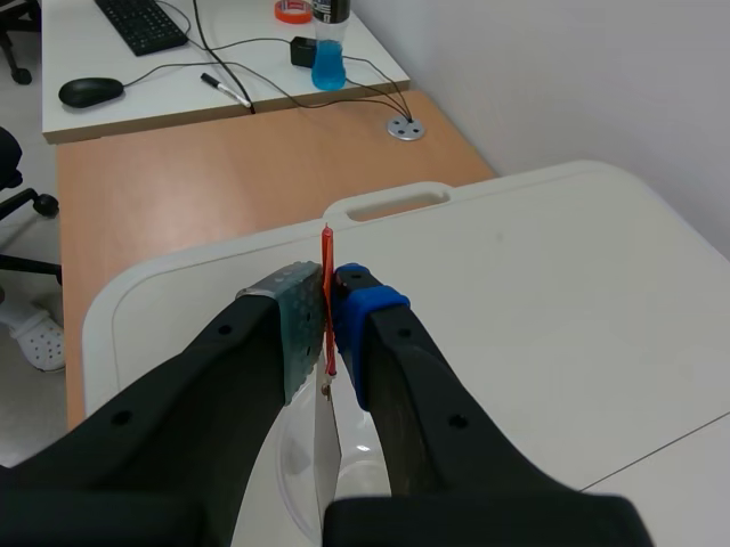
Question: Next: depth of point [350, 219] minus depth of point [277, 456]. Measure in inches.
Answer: Approx. 4.8 inches

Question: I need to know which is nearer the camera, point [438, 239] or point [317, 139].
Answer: Point [438, 239]

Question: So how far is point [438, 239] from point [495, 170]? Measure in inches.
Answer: Approx. 18.5 inches

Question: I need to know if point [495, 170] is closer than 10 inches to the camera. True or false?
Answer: False

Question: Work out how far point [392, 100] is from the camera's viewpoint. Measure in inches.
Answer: Approx. 36.0 inches

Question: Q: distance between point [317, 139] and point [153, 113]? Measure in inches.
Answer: Approx. 11.7 inches

